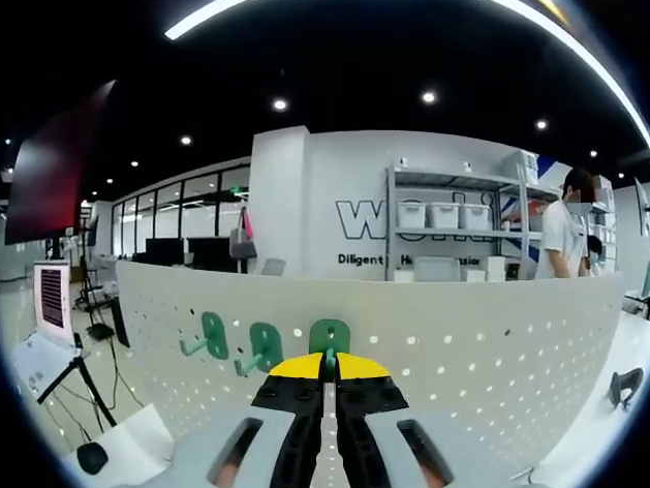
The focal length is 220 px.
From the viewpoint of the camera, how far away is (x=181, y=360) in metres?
0.173

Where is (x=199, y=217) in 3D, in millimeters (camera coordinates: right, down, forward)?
(-2360, -517, 3633)

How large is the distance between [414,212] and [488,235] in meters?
0.789

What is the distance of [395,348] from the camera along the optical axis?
0.126 meters

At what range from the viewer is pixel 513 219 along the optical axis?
177.7 centimetres

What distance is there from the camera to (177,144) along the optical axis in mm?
2946

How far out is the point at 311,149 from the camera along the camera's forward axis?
2655mm

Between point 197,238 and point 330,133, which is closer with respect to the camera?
point 330,133

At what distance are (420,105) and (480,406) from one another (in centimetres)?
307.8

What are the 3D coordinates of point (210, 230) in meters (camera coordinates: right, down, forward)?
(-2.069, -0.267, 3.561)

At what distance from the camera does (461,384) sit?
0.114m

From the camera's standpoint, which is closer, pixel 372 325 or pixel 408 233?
pixel 372 325

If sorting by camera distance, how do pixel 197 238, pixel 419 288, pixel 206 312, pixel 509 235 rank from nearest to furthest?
pixel 419 288 → pixel 206 312 → pixel 509 235 → pixel 197 238

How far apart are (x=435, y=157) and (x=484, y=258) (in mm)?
1375

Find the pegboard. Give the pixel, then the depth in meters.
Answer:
[461, 348], 0.115 meters

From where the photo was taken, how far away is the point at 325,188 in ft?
8.618

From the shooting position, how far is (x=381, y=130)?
2469 millimetres

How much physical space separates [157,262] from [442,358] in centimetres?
280.9
